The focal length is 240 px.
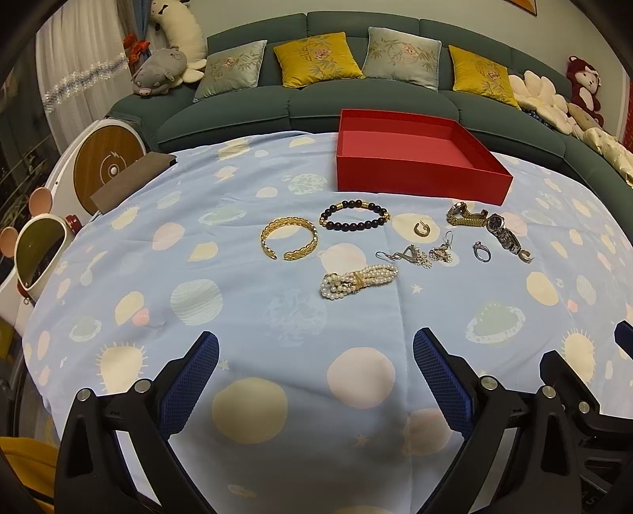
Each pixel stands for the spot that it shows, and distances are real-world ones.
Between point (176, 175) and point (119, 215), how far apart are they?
133mm

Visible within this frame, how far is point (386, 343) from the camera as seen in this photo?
0.169 m

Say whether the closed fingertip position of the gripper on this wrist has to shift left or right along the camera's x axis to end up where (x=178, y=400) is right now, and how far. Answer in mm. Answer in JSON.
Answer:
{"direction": "left", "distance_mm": 50}

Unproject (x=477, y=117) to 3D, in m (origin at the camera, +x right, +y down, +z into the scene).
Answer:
(0.663, -0.617, 0.719)

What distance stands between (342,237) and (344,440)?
0.599ft

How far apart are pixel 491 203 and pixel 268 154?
367 mm

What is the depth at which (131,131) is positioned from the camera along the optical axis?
788 mm

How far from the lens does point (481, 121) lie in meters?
0.717

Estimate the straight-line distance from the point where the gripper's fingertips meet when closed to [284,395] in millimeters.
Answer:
61

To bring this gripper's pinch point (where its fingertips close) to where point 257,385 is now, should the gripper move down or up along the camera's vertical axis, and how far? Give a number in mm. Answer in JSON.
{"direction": "down", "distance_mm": 49}

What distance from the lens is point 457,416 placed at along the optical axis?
0.204ft

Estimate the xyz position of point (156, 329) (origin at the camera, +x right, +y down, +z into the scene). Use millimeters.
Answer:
(-146, 57, 181)

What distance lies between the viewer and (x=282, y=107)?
33.01 inches

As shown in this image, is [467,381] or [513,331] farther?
[513,331]

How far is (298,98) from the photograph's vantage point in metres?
0.836

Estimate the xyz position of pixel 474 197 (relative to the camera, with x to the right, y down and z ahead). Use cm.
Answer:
(20.6, -9.0, 26.8)

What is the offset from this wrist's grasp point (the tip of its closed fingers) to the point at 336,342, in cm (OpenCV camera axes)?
(1.4, 2.1, 4.3)

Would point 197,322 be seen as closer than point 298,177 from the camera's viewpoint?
Yes

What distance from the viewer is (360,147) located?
38.4 cm

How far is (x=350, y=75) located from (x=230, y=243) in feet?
3.986

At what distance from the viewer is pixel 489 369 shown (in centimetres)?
14.2

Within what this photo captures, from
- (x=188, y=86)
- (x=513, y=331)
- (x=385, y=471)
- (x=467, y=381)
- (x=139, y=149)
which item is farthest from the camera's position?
(x=188, y=86)

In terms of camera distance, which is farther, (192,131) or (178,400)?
(192,131)

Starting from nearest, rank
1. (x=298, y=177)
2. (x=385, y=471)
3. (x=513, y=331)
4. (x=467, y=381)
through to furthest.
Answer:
(x=467, y=381)
(x=385, y=471)
(x=513, y=331)
(x=298, y=177)

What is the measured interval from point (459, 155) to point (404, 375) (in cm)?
40.8

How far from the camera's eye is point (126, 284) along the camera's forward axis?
0.224 m

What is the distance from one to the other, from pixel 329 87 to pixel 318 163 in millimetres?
824
